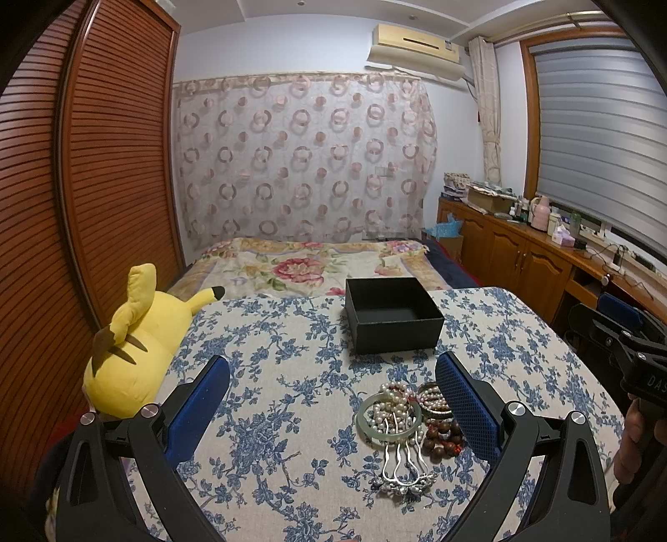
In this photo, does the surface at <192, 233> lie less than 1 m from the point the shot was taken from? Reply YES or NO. NO
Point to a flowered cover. <300, 267>
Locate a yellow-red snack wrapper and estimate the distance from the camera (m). yellow-red snack wrapper not visible
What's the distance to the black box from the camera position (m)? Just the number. 0.44
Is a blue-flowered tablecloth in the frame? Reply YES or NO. YES
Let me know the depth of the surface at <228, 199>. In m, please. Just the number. 2.01
